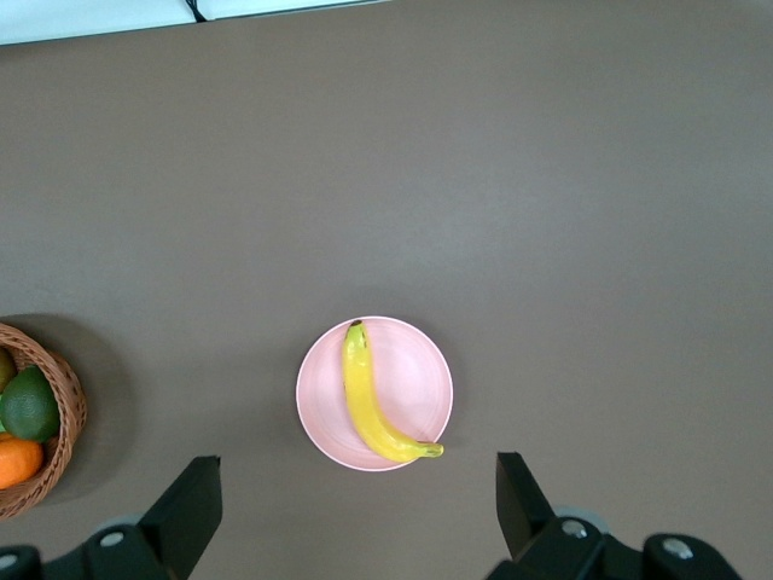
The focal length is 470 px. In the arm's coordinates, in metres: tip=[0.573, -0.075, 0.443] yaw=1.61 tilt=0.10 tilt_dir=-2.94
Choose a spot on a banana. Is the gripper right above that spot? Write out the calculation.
Banana: at (375, 428)
Where the gripper would land: (383, 333)
Offset right in the image ≈ -0.011 m
Offset up in the image ≈ -0.114 m
Image right, in the arm's axes = (cos(yaw), sin(yaw)) = (cos(1.61), sin(1.61)) = (-0.039, 0.999)
Image up, in the arm's axes = (-sin(yaw), cos(yaw)) = (-0.999, -0.039)
Move = offset right * image right + offset up * image up = -0.011 * (-0.039, 0.999) + (-0.114) * (-0.999, -0.039) = (0.114, -0.007) m
Target = tip + move = (0.573, -0.075) + (0.114, -0.007) = (0.687, -0.082) m
Distance to move = sqrt(0.114^2 + (-0.007)^2) = 0.114 m
Lined up (within 0.02 m)? 0.114 >= 0.02, so no
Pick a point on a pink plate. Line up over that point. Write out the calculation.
Pink plate: at (412, 371)
Where the gripper would land: (383, 333)
Offset right in the image ≈ 0.036 m
Offset up in the image ≈ -0.049 m
Image right, in the arm's axes = (cos(yaw), sin(yaw)) = (cos(1.61), sin(1.61)) = (-0.039, 0.999)
Image up, in the arm's axes = (-sin(yaw), cos(yaw)) = (-0.999, -0.039)
Move = offset right * image right + offset up * image up = 0.036 * (-0.039, 0.999) + (-0.049) * (-0.999, -0.039) = (0.048, 0.038) m
Target = tip + move = (0.573, -0.075) + (0.048, 0.038) = (0.621, -0.037) m
Distance to move = sqrt(0.048^2 + 0.038^2) = 0.061 m
Lined up before the move (within 0.02 m)? 0.061 >= 0.02, so no
